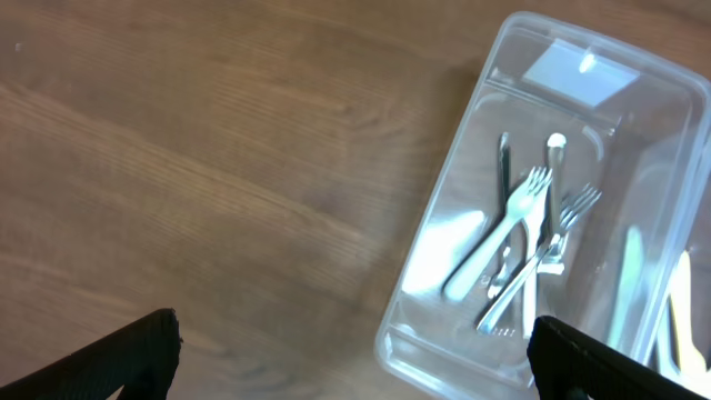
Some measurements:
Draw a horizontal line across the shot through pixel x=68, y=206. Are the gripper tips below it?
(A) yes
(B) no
A
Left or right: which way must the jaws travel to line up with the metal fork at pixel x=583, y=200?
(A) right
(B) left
A
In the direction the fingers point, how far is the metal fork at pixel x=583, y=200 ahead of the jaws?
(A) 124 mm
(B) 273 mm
B
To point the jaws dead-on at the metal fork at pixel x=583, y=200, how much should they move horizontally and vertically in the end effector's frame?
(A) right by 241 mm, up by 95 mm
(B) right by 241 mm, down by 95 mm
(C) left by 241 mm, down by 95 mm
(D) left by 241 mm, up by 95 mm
B
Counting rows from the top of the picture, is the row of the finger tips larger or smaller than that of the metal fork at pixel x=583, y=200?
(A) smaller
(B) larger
B
